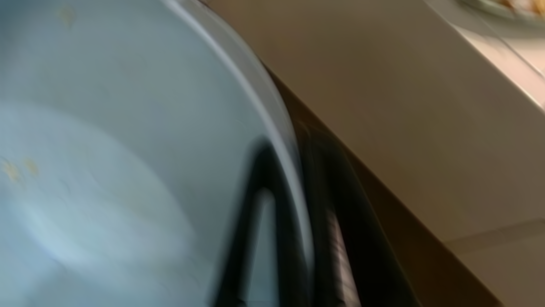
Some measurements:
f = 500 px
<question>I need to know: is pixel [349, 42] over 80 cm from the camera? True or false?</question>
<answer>false</answer>
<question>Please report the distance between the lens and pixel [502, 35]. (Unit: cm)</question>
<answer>Pixel [502, 35] sits about 35.0 cm away.</answer>
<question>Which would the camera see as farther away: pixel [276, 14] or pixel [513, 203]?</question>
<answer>Probably pixel [276, 14].</answer>
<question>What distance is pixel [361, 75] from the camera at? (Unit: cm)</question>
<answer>49.0 cm or so.</answer>
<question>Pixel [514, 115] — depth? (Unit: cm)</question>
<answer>Roughly 36.4 cm.</answer>
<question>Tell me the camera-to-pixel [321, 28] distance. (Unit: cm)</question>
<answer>Somewhere near 48.5 cm.</answer>
